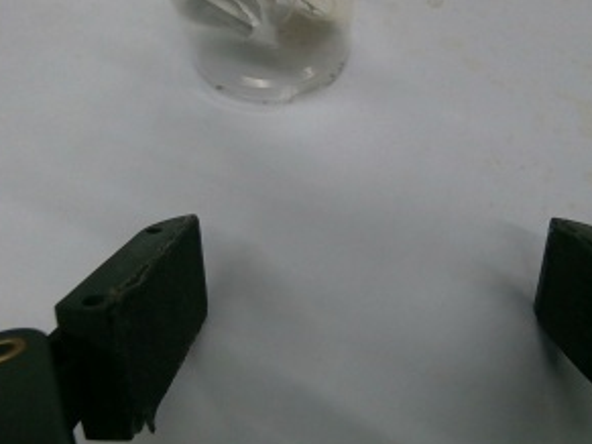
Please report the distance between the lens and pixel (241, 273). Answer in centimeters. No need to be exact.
~11 cm
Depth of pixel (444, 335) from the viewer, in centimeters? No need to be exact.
~10 cm
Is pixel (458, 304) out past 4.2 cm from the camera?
yes
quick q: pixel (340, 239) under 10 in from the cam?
yes
